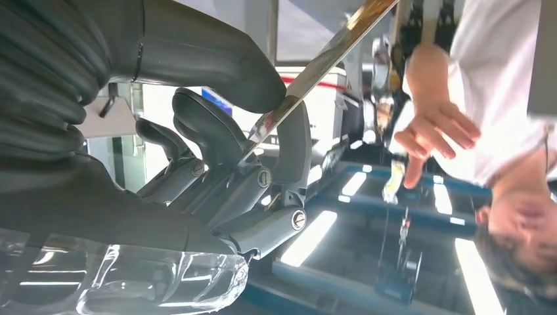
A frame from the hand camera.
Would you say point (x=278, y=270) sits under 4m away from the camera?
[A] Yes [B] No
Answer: A
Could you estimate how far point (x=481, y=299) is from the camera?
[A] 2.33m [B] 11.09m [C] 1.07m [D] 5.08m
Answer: A
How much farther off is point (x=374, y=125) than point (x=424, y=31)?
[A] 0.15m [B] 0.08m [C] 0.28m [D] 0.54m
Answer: C
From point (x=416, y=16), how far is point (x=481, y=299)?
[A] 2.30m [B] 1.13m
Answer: A
